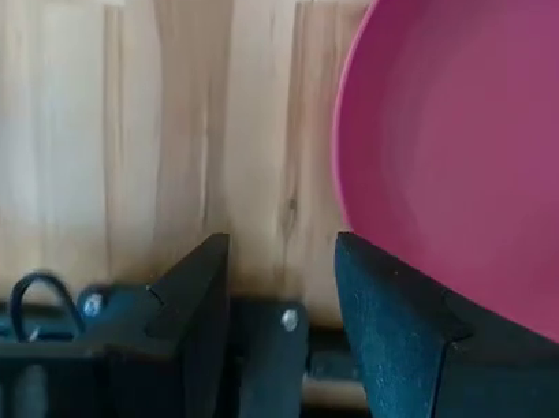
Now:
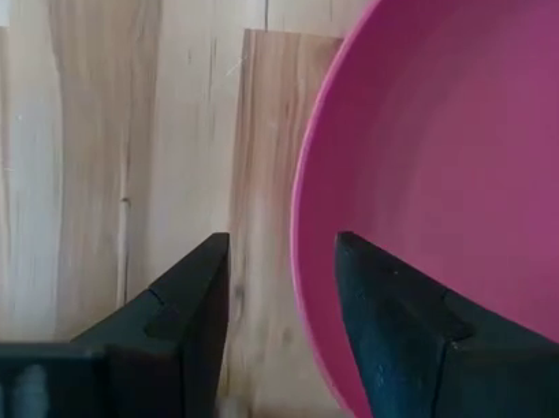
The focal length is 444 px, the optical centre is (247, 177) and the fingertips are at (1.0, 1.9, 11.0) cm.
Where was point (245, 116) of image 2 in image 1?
[296, 67]
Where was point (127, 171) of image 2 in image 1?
[208, 111]
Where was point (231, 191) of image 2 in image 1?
[286, 126]
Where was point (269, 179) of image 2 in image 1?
[316, 114]
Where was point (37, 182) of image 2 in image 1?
[143, 121]
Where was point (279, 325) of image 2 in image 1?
[323, 230]
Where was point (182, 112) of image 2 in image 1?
[249, 65]
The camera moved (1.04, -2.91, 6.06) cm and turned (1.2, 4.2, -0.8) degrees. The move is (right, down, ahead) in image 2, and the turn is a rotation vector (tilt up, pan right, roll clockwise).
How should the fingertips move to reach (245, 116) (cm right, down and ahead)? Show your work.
Match in image 1: (296, 67)
Lens distortion: small
Corrected for the turn = (296, 67) rotated by (-1.2, -4.2, 0.8) degrees = (265, 78)
Shift in y = 78 − 116 = -38 px
Pixels from centre = 78 − 177 = -99 px
Depth = (focal length × move down − pixels from centre × move ahead) ÷ shift = (444 × (-2.91) − (-99) × 6.06) ÷ (-38) = (-1292.04 − (-599.94)) ÷ (-38) = -692.1 ÷ (-38) = 18.2 cm
Right of the camera = (x − centre x) × depth ÷ focal length = (245 − 247) × 18.2 ÷ 444 = -0.1 cm
Down from the camera = (y − centre y) × depth ÷ focal length = (116 − 177) × 18.2 ÷ 444 = -2.5 cm
From the fingertips = (right, down, depth) − fingertips = (-0.1, -2.5, 18.2) − (1.0, 1.9, 11.0) = (-1.1, -4.4, 7.2) cm
Is that point where the fingertips would close? no
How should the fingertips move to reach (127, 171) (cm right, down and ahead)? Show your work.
Match in image 1: (208, 111)
Lens distortion: small
Corrected for the turn = (208, 111) rotated by (-1.2, -4.2, 0.8) degrees = (176, 119)
Shift in y = 119 − 171 = -52 px
Pixels from centre = 119 − 177 = -58 px
Depth = (focal length × move down − pixels from centre × move ahead) ÷ shift = (444 × (-2.91) − (-58) × 6.06) ÷ (-52) = (-1292.04 − (-351.48)) ÷ (-52) = -940.56 ÷ (-52) = 18.1 cm
Right of the camera = (x − centre x) × depth ÷ focal length = (127 − 247) × 18.1 ÷ 444 = -4.9 cm
Down from the camera = (y − centre y) × depth ÷ focal length = (171 − 177) × 18.1 ÷ 444 = -0.2 cm
From the fingertips = (right, down, depth) − fingertips = (-4.9, -0.2, 18.1) − (1.0, 1.9, 11.0) = (-5.9, -2.1, 7.1) cm
Is that point where the fingertips would close? no
